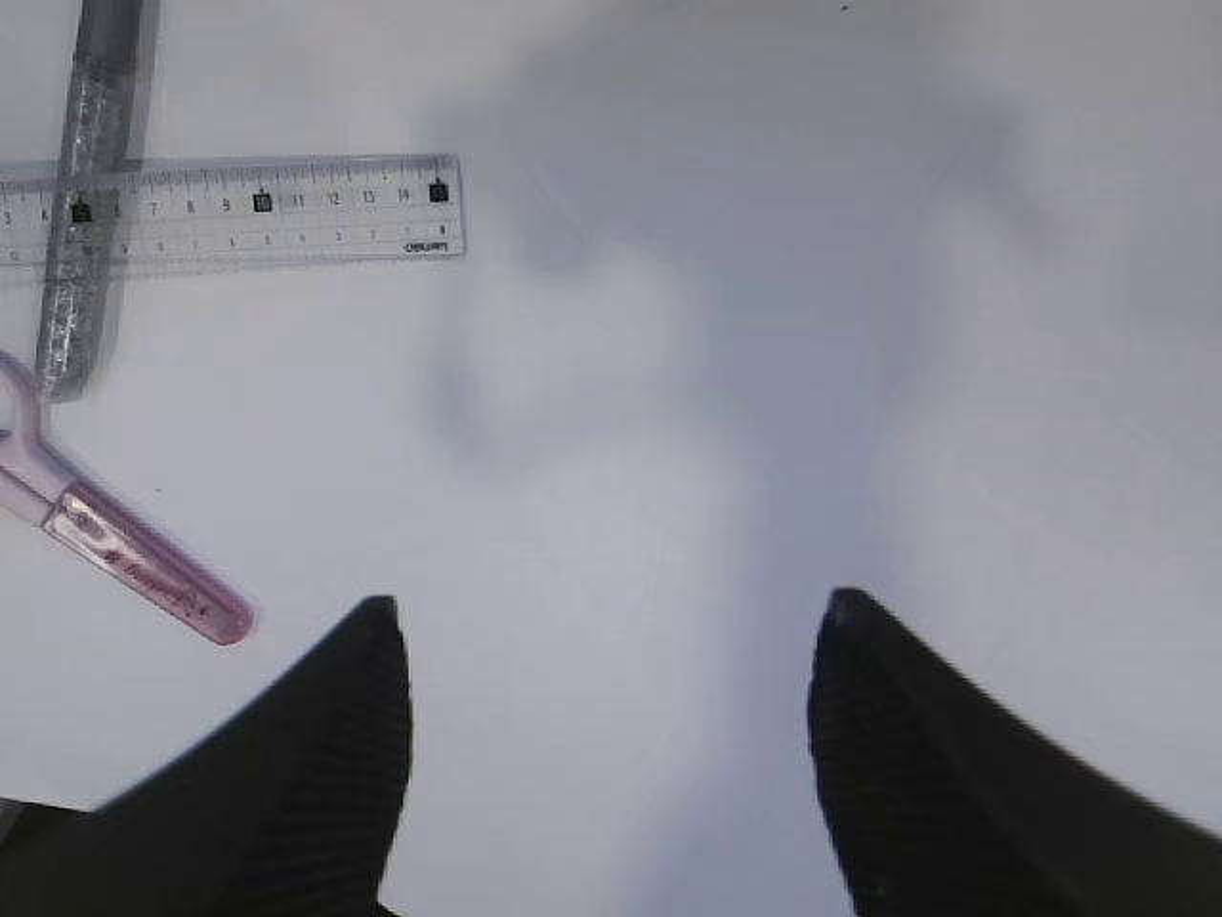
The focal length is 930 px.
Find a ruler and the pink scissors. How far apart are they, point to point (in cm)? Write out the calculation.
Ruler: at (231, 214), depth ≈ 27.7 cm
Pink scissors: at (44, 491), depth ≈ 29.2 cm
Offset in the image plane ≈ 10.4 cm
Depth offset = 29.2 - 27.7 = 1.5 cm
Total distance = sqrt(offset in the image plane^2 + depth offset^2) = sqrt(10.4^2 + 1.5^2) = 10.5 cm
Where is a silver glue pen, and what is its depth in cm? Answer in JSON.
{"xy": [107, 37], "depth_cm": 26.4}
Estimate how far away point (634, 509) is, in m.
0.291
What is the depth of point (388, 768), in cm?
10.6
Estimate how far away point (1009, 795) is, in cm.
7.4
